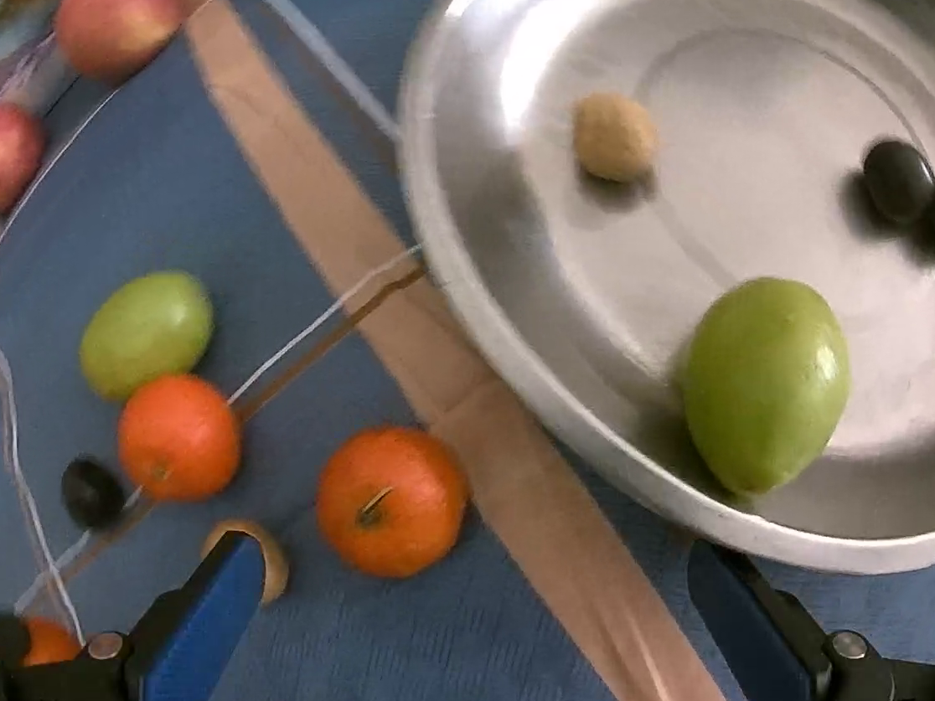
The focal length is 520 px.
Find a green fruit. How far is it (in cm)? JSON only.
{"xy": [766, 372], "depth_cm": 8.6}
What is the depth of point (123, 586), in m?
0.157
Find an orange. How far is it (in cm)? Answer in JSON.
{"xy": [393, 493], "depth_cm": 11.1}
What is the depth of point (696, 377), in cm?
9.9
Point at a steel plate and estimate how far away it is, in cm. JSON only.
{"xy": [775, 39], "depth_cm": 13.0}
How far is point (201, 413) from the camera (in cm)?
13.0
